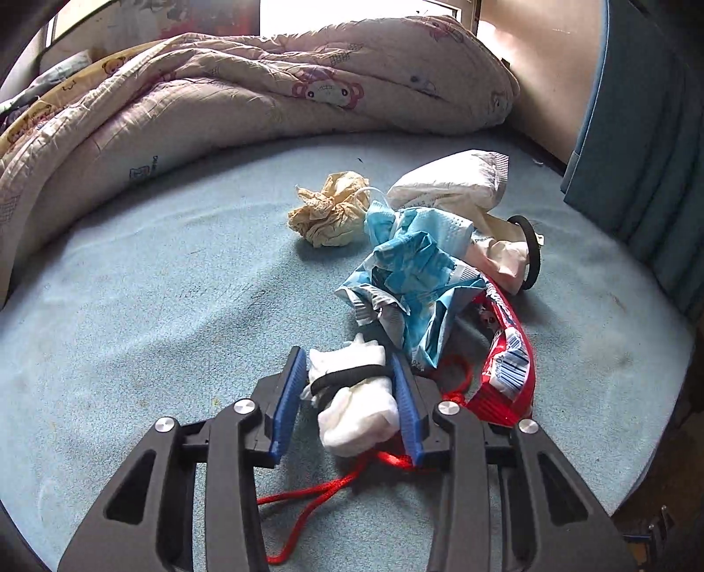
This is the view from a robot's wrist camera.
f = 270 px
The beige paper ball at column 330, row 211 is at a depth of 179 mm.
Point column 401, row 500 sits 85 mm from the camera.
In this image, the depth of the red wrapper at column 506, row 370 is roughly 97 mm.
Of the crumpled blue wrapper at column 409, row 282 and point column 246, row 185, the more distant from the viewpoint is point column 246, row 185.
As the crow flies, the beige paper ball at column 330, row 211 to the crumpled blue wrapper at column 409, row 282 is 81 mm.
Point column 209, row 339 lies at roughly 132 mm from the camera.
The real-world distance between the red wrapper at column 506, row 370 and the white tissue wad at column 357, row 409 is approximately 65 mm.
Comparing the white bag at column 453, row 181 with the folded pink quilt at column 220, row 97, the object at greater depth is the folded pink quilt.
